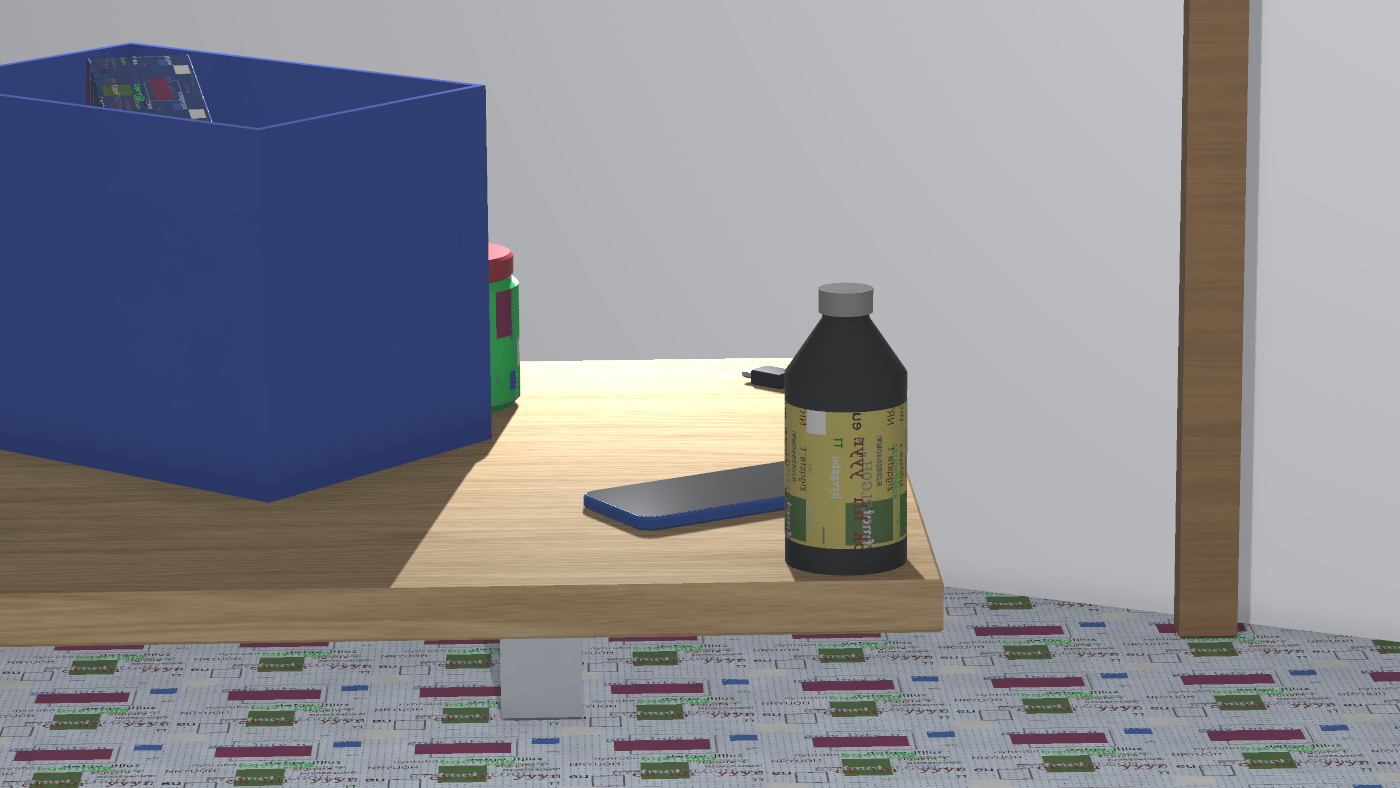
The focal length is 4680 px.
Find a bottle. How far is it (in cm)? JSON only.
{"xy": [845, 443], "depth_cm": 254.3}
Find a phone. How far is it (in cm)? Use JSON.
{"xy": [693, 498], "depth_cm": 269.7}
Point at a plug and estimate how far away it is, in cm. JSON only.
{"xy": [766, 376], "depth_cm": 301.2}
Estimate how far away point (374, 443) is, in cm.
279.4
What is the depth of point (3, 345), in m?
2.843
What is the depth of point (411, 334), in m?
2.808
